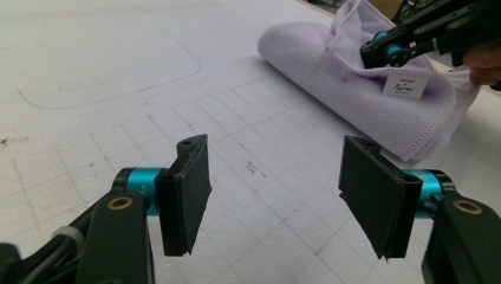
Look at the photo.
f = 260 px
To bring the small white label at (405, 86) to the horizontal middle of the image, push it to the left.
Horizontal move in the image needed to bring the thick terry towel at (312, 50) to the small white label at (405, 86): right.
